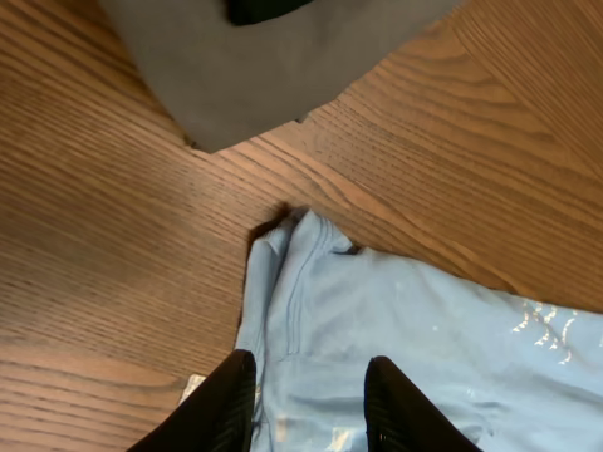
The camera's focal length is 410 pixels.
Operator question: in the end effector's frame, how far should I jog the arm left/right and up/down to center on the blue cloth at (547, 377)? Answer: Shift 0.233 meters to the right and 0.239 meters down.
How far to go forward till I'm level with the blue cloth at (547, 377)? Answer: 0.225 meters ahead.
